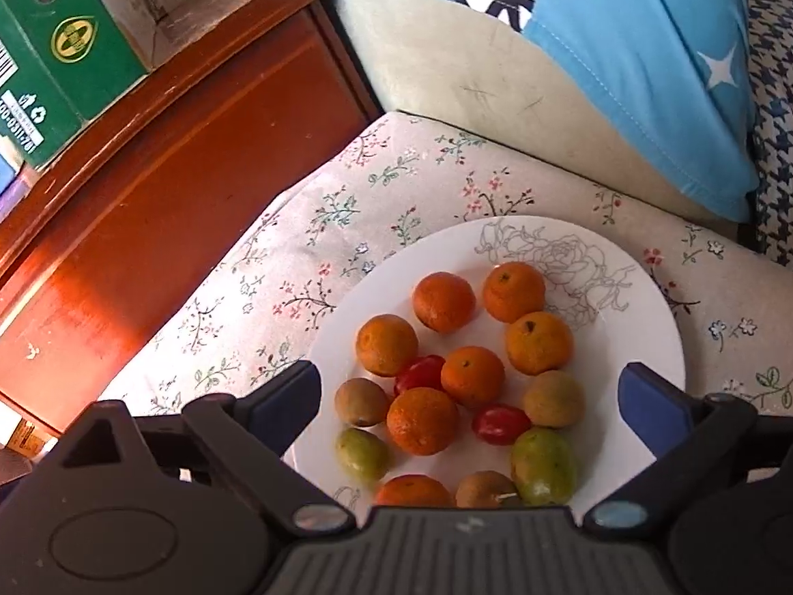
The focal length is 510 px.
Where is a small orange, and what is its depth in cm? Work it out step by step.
Pixel: (473, 376)
Edges: (444, 365), (502, 388)
Size in pixels = sqrt((502 - 444)**2 + (388 - 365)**2) = 62 px
True size ~ 2.9 cm
Distance from the camera = focal length * true size / size in pixels = 510 * 2.9 / 62 = 23.9 cm
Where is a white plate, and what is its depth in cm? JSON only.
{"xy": [621, 321], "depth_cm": 23.3}
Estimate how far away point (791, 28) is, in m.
0.31
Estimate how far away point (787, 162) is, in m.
0.28
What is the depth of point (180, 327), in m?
0.36
